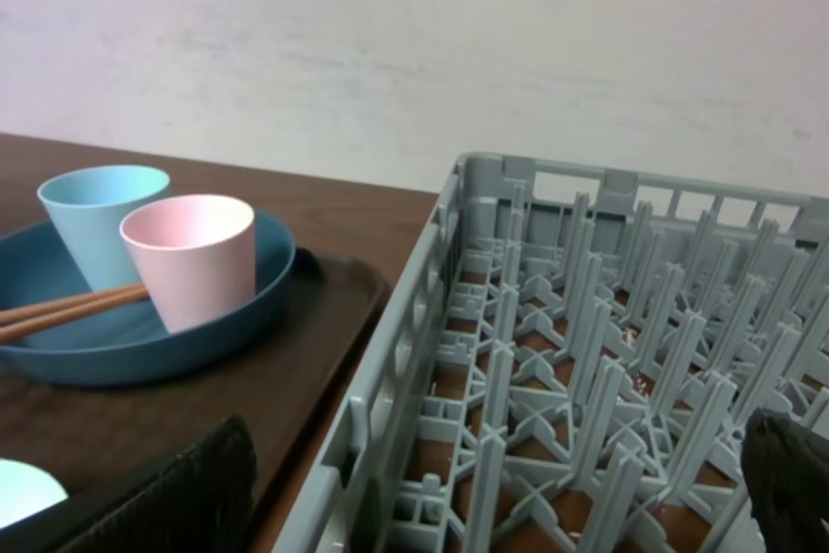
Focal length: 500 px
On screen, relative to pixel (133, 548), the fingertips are higher.
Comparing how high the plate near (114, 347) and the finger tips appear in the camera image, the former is higher.
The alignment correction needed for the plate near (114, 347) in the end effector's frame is 20.2 centimeters left and 7.5 centimeters down.
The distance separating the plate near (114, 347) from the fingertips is 26.4 centimeters.
